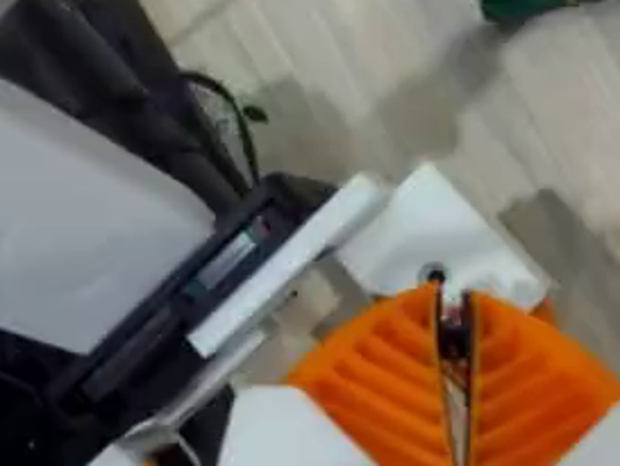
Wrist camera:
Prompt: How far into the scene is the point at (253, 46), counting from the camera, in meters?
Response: about 0.457 meters

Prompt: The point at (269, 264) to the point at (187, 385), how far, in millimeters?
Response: about 60 millimeters

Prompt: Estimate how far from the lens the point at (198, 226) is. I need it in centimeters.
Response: about 24.0 centimeters

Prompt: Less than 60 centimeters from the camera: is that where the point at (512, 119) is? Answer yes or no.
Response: yes

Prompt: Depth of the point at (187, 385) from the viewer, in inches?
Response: about 10.8 inches

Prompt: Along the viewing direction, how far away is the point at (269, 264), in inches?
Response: about 9.4 inches

